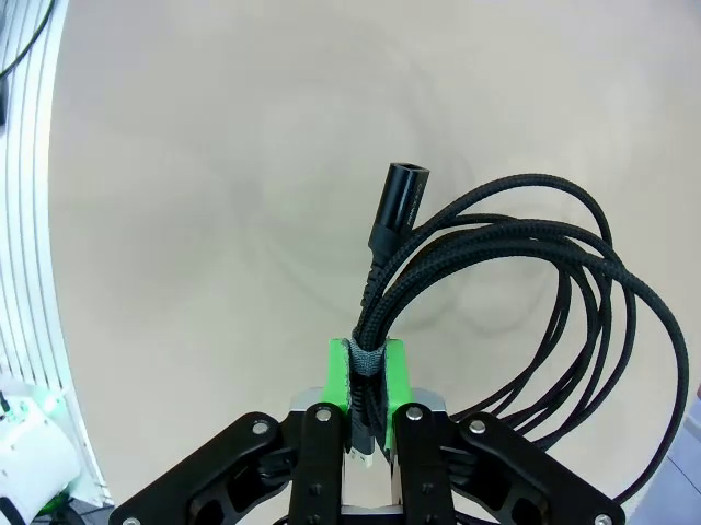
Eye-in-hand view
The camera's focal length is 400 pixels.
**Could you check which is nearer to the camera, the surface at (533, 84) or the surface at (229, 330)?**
the surface at (533, 84)

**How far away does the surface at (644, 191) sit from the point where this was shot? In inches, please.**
approx. 8.9 in

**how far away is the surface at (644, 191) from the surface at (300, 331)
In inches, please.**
approx. 10.3 in

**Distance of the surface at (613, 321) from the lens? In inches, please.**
approx. 9.9 in

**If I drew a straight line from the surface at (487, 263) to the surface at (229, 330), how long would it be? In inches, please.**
approx. 6.8 in

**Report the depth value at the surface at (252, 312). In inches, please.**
approx. 9.9 in

